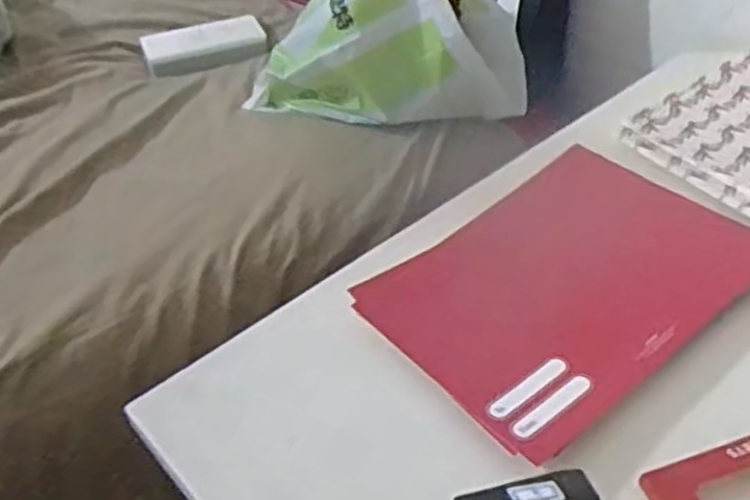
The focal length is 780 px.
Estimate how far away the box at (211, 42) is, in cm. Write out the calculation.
Endpoints: (143, 58), (266, 33)
Real size ≈ 17.9 cm
Apparent size = √((266 - 143)² + (58 - 33)²) = 126 px
Depth = focal length · real size / apparent size = 780 · 17.9 / 126 = 110.8 cm
